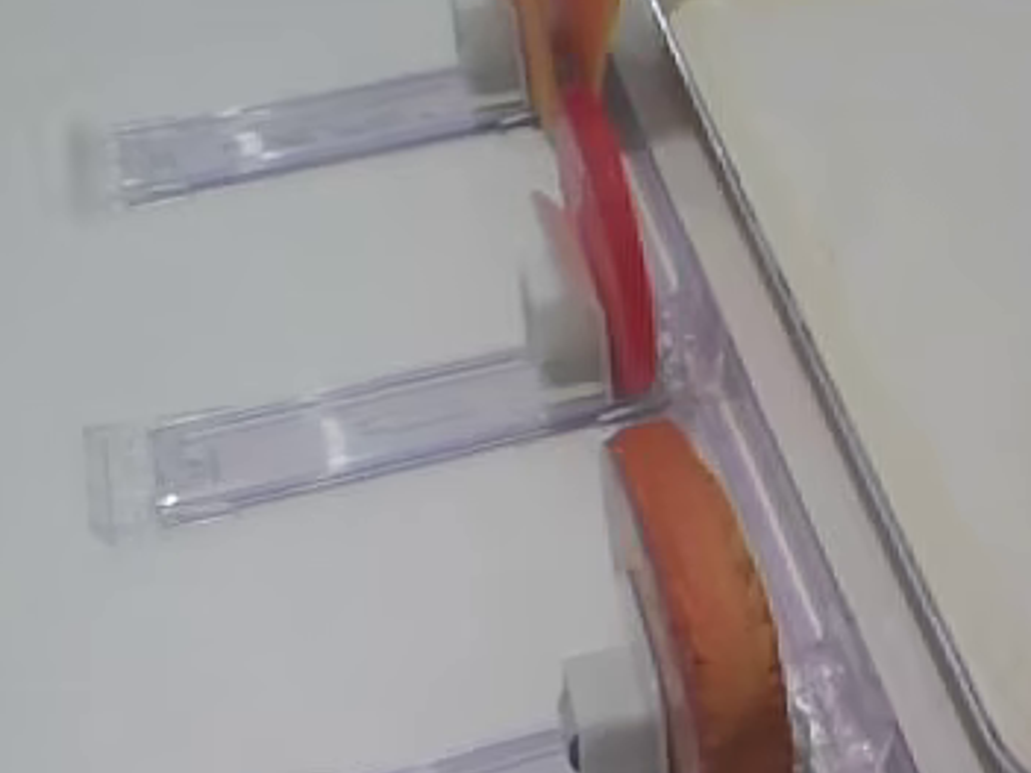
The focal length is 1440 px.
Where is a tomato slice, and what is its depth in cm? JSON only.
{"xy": [597, 201], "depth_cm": 35.5}
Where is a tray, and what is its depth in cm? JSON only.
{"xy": [985, 86], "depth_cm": 48.9}
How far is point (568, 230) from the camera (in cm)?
38.8
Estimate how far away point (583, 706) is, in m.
0.309
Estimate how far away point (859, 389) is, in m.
0.416
